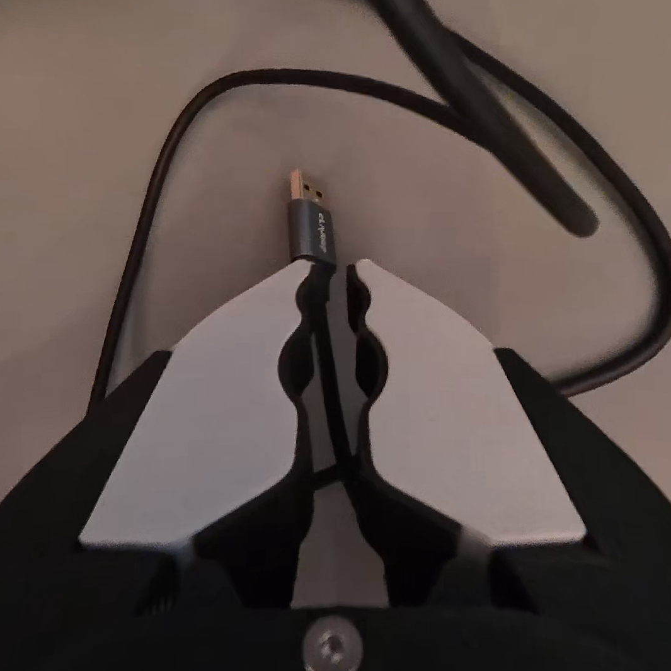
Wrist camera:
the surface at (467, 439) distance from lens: 0.079 m
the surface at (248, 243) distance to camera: 0.175 m
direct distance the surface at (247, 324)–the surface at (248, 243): 0.079 m
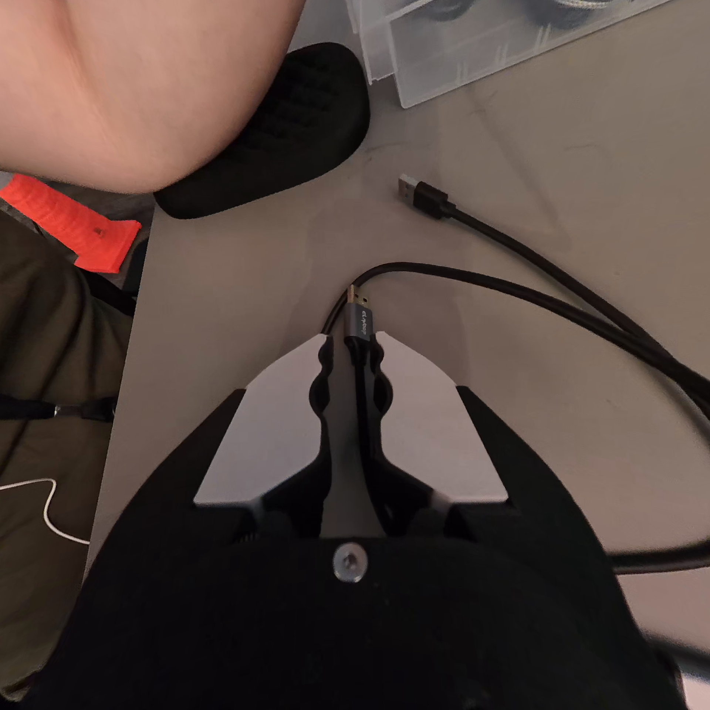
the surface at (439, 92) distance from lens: 0.199 m
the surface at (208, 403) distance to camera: 0.178 m
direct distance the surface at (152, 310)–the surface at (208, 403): 0.095 m
